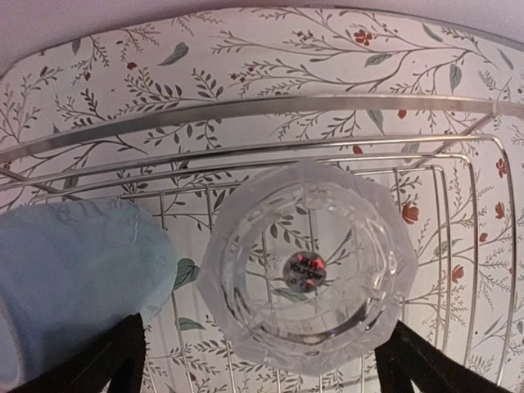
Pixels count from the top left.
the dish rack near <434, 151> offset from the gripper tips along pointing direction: 13 centimetres
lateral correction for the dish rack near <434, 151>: right
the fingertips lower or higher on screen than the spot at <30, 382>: higher
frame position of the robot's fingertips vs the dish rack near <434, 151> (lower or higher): lower
